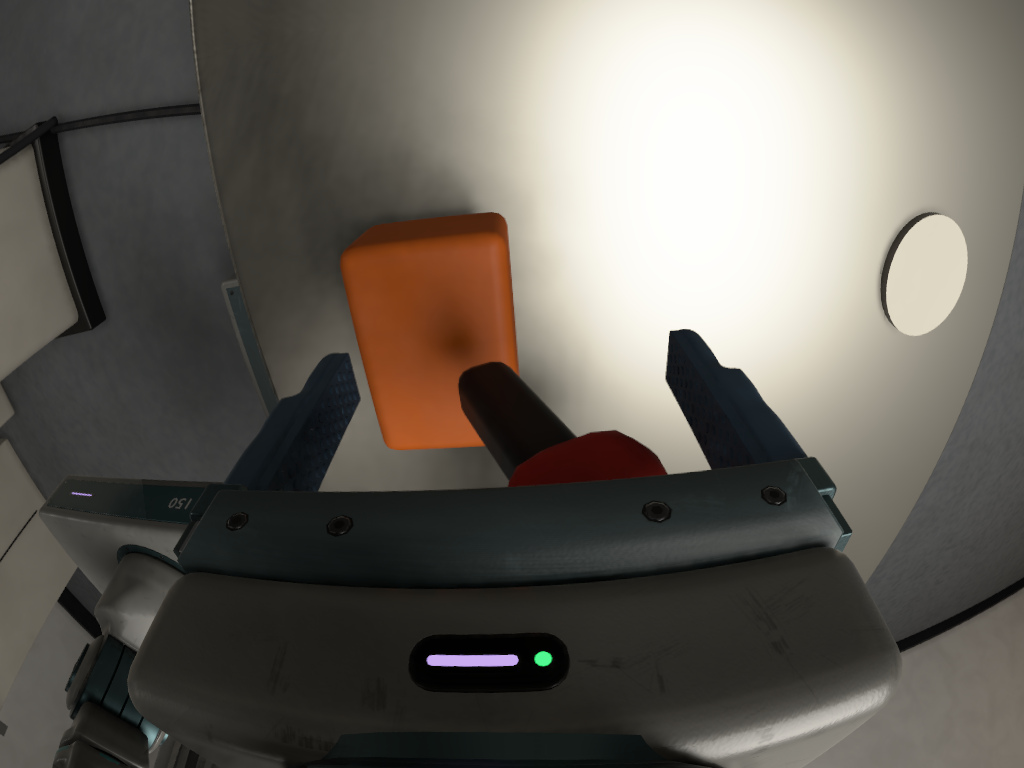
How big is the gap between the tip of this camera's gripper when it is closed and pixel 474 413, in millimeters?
29

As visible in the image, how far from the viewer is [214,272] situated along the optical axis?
45.06 inches

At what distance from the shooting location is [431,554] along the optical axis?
0.066m

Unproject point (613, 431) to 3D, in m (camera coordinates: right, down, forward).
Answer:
(0.030, 0.014, 0.140)

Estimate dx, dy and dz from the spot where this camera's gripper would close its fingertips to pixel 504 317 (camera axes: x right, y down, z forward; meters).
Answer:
(-0.002, -0.025, 0.058)

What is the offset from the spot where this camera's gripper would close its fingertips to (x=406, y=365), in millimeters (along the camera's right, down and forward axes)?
(-52, -3, 70)

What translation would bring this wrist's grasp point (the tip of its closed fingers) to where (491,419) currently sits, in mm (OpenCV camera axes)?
(-6, 19, 6)

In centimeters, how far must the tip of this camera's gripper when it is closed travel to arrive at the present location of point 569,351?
17.4

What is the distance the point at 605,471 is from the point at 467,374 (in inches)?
3.49

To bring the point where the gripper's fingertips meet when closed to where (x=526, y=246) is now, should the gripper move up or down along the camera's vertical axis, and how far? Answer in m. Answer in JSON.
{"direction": "up", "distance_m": 0.080}

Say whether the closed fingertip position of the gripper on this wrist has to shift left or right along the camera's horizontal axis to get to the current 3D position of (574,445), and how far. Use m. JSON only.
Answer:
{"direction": "right", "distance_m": 0.019}

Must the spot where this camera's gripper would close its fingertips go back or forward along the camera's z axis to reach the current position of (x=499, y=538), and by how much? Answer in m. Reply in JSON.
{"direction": "back", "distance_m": 0.096}

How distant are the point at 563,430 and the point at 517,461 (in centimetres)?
1.9

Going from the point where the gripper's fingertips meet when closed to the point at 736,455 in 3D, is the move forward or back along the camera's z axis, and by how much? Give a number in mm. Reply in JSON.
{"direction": "back", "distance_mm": 60}

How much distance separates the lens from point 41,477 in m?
1.640

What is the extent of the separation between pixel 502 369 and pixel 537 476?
78 millimetres

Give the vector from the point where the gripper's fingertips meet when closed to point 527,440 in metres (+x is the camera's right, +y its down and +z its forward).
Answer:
(0.006, 0.025, -0.010)

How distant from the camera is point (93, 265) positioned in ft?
3.603

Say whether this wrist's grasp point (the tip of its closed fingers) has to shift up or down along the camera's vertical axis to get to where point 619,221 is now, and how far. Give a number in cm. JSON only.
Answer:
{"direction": "up", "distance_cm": 9.6}

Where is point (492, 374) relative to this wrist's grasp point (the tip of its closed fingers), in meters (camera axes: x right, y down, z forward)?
(-0.007, 0.003, 0.027)
